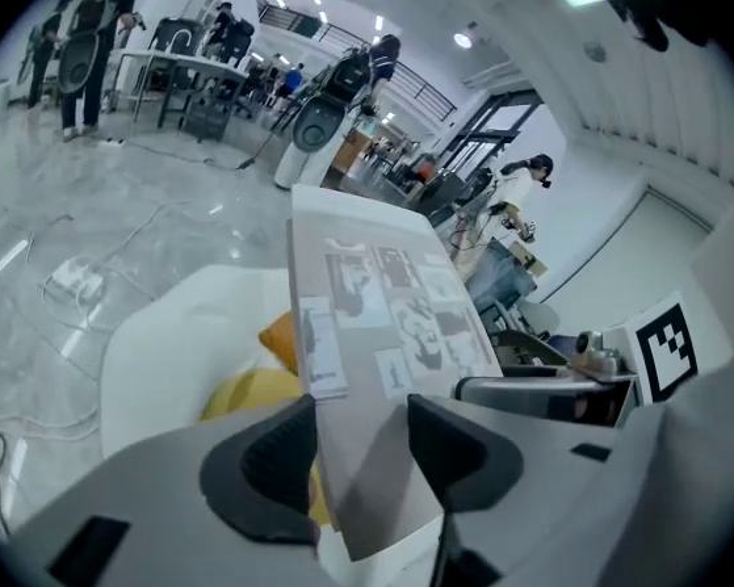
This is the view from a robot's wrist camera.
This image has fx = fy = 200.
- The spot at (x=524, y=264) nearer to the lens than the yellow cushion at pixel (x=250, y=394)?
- No.
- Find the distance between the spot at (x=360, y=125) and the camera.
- I'd say 1.48 m.
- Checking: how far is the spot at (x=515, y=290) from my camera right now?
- I'd estimate 1.56 m.
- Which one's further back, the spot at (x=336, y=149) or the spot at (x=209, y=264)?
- The spot at (x=336, y=149) is further.
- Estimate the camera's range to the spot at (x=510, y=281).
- 1.51 m.
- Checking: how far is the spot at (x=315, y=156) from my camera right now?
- 1.44 m from the camera.
